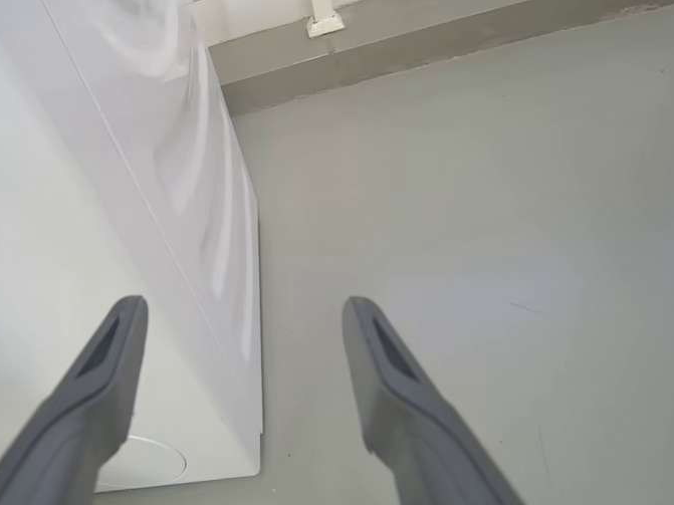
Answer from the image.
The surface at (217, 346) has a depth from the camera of 38.5 cm.
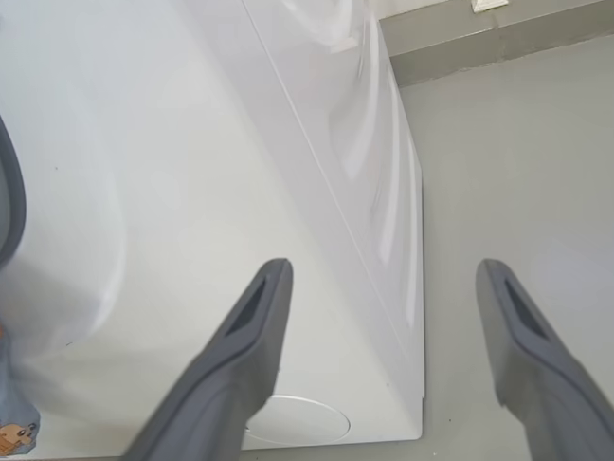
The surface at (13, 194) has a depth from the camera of 30.5 cm.
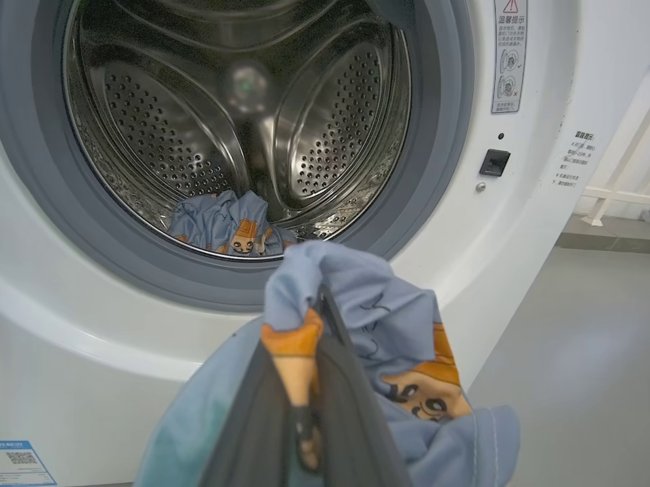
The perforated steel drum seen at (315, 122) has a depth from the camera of 58.1 cm.
